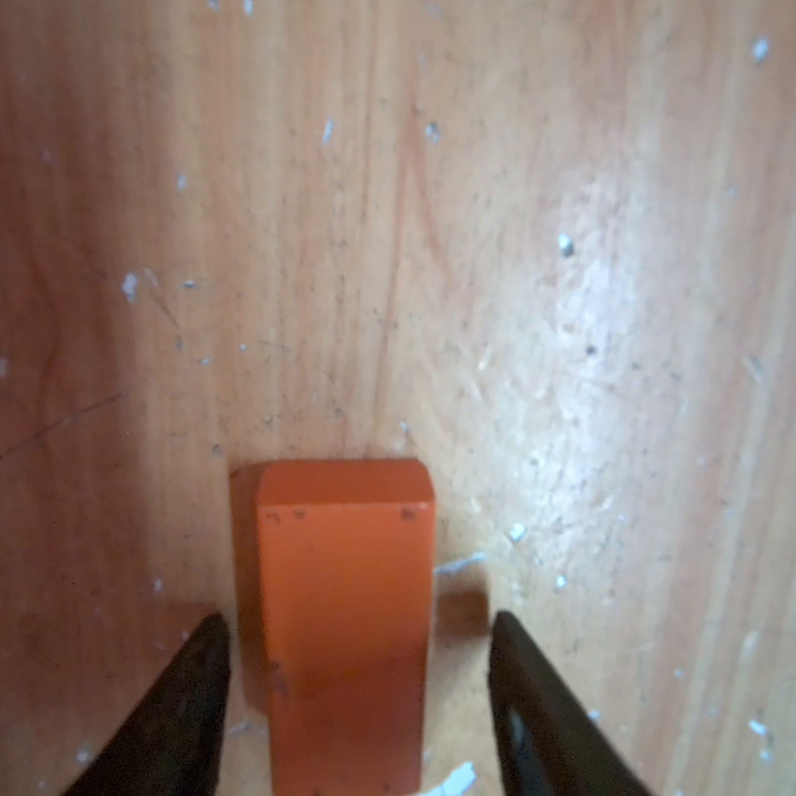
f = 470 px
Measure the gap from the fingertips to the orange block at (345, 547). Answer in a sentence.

From the end effector fingertips to the orange block at (345, 547) it is 29 millimeters.

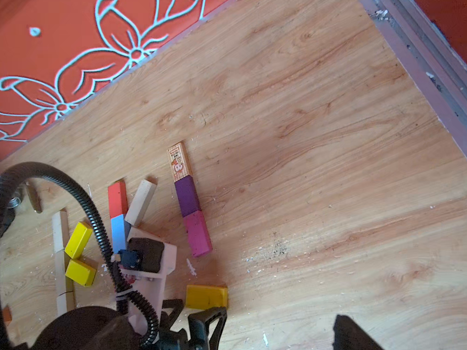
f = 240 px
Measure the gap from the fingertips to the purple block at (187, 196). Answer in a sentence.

From the end effector fingertips to the purple block at (187, 196) it is 299 millimeters.

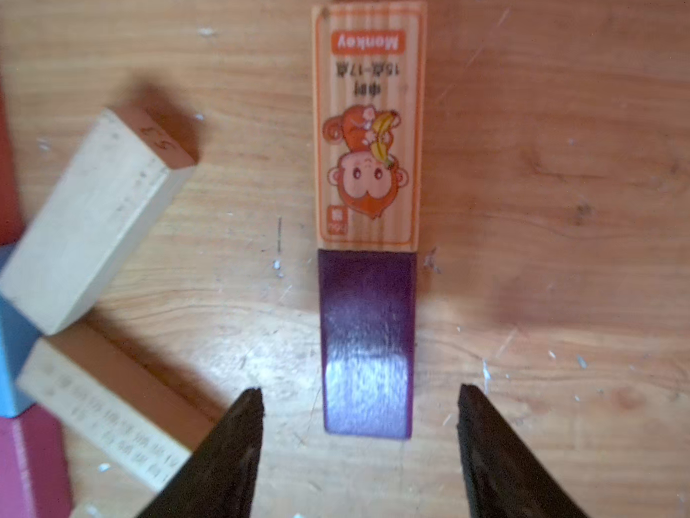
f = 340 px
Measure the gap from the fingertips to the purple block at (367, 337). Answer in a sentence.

From the end effector fingertips to the purple block at (367, 337) it is 17 millimeters.

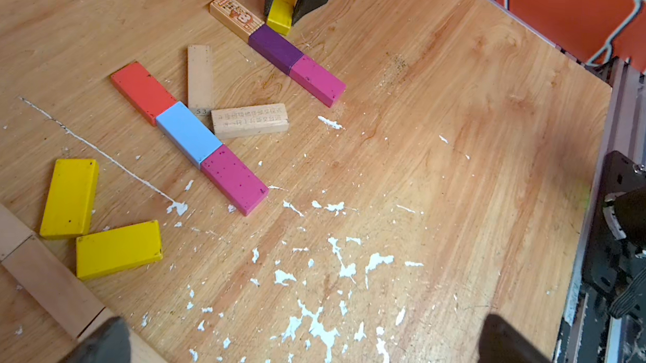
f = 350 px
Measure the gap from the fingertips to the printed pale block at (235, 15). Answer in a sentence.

From the end effector fingertips to the printed pale block at (235, 15) it is 372 millimeters.

